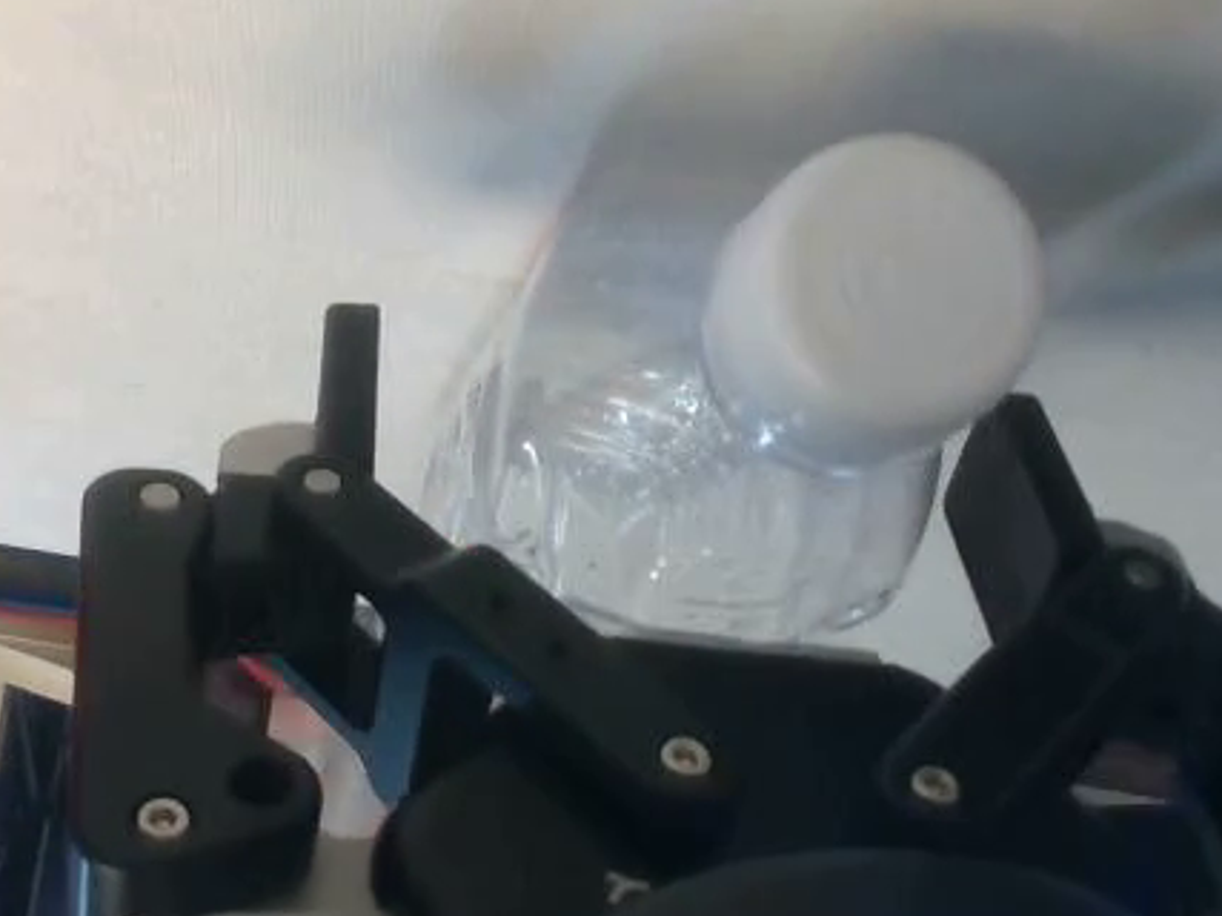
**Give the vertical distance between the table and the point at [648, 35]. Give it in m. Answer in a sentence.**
Its height is 0.000m.

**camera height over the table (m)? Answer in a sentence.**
It's 0.097m up.

